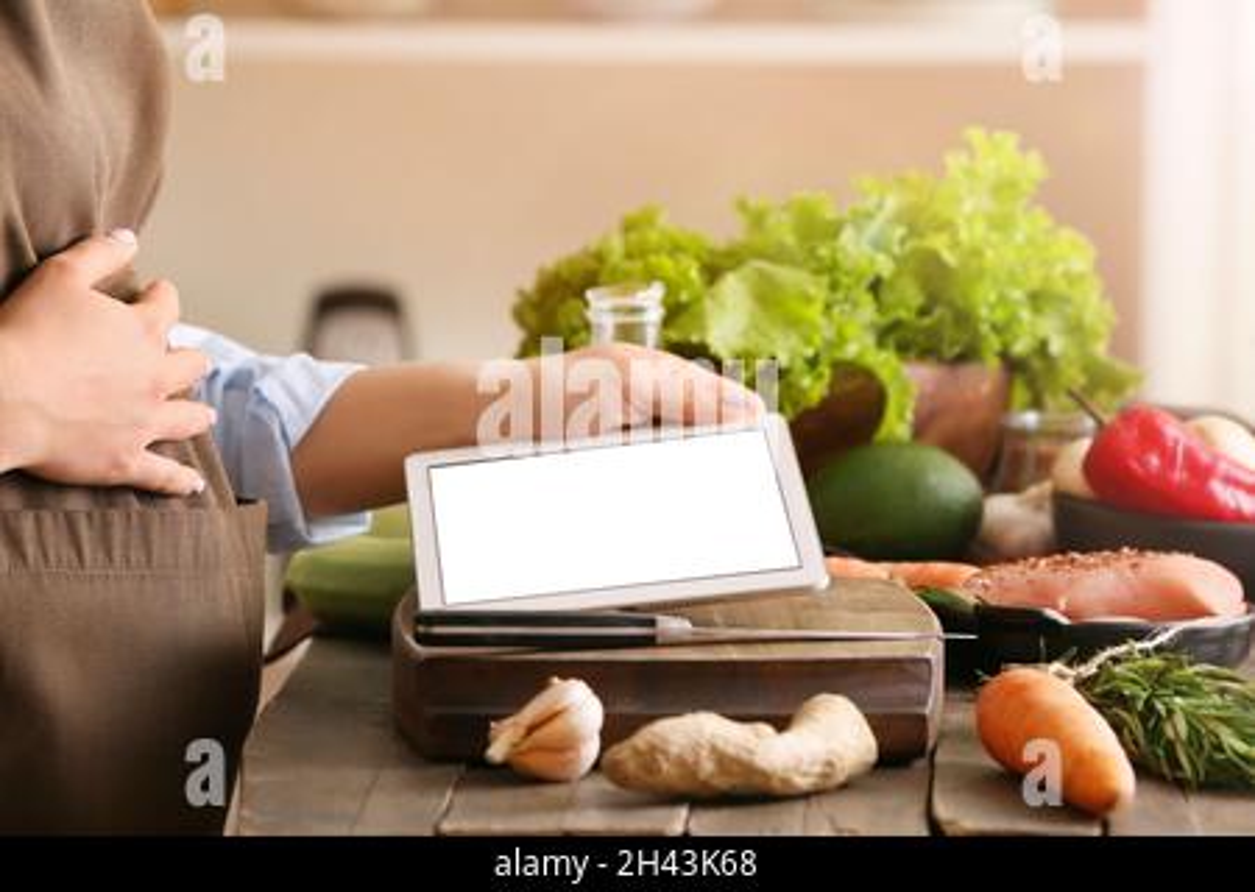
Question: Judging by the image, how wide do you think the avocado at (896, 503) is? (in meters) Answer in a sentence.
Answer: Side to side, the width of the avocado at (896, 503) is about 0.070 meters.

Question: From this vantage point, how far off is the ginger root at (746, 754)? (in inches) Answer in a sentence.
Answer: The ginger root at (746, 754) has a depth from the camera of 63.1 inches.

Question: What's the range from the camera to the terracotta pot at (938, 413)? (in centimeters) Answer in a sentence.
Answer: The terracotta pot at (938, 413) has a depth from the camera of 239.1 centimeters.

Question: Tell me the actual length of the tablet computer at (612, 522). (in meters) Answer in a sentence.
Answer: The real-world length of the tablet computer at (612, 522) comes to approximately 0.195 meters.

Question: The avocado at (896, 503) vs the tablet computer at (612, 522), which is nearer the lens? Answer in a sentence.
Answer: Between the avocado at (896, 503) and the tablet computer at (612, 522), the one more in the foreground is the tablet computer.

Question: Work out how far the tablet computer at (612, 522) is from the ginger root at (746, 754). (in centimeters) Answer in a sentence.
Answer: The distance of the tablet computer at (612, 522) from the ginger root at (746, 754) is about 19.8 centimeters.

